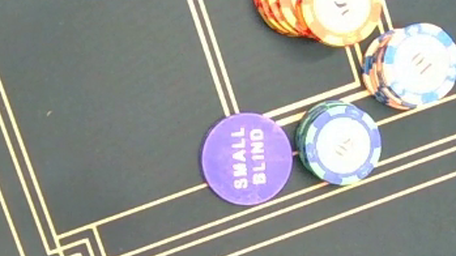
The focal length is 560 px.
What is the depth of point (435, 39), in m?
0.277
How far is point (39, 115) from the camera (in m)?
0.282
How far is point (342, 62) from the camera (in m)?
0.291
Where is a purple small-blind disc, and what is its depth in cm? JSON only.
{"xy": [244, 150], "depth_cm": 28.7}
